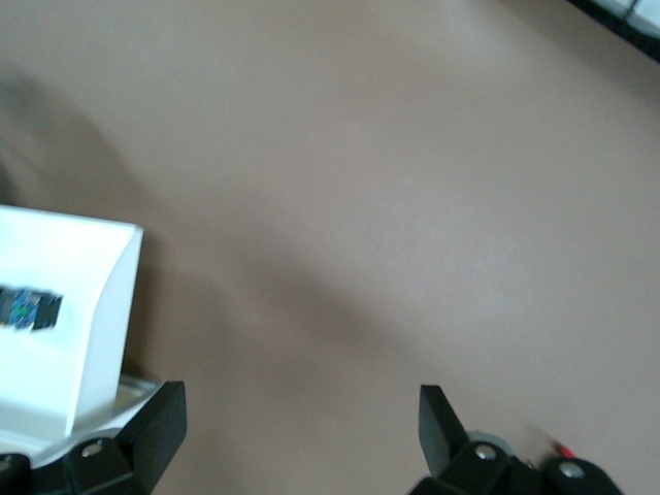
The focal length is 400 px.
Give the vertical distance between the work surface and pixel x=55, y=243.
approx. 6.9 centimetres
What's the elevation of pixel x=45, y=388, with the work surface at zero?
approx. 7.3 centimetres
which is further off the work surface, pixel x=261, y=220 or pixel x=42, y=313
pixel x=42, y=313
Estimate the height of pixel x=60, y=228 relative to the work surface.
approx. 6.9 centimetres
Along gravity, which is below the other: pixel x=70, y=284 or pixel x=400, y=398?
pixel x=400, y=398
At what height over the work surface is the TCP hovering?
approx. 27.0 centimetres
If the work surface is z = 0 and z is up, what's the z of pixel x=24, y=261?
approx. 6.8 centimetres
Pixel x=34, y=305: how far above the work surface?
approx. 7.6 centimetres
